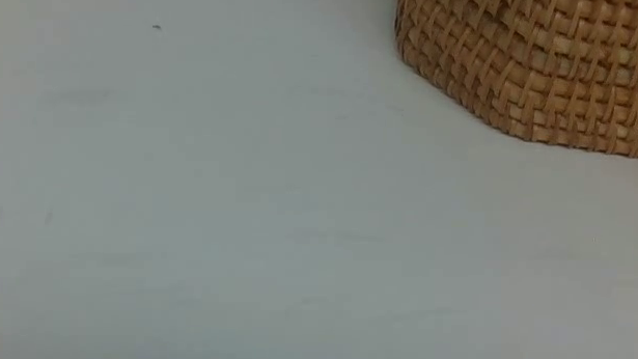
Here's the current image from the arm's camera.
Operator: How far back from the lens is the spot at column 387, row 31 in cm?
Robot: 36.8
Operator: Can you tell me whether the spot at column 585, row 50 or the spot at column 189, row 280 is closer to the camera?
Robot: spot at column 189, row 280
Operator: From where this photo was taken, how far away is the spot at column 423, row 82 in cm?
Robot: 34.8
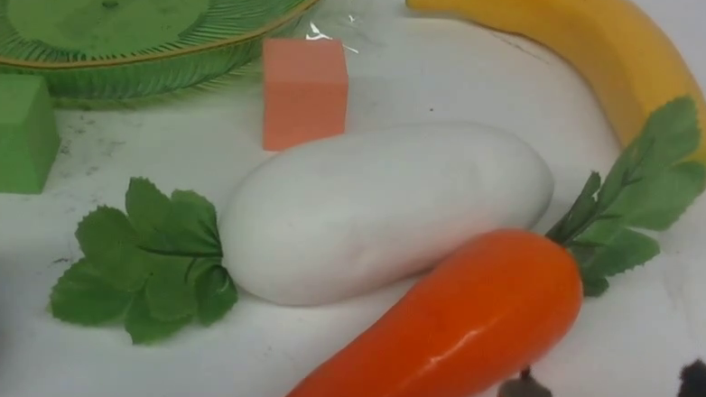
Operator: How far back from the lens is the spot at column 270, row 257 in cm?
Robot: 25.9
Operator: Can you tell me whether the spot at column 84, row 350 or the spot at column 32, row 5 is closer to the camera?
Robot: spot at column 84, row 350
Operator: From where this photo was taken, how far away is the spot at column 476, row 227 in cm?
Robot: 27.9
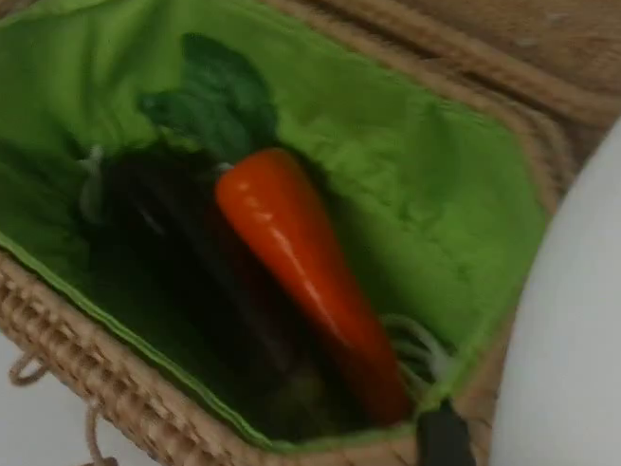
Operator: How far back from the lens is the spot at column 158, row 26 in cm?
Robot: 39.2
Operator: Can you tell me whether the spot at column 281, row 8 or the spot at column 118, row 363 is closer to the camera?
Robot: spot at column 118, row 363
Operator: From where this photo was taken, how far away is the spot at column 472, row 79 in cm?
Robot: 34.1
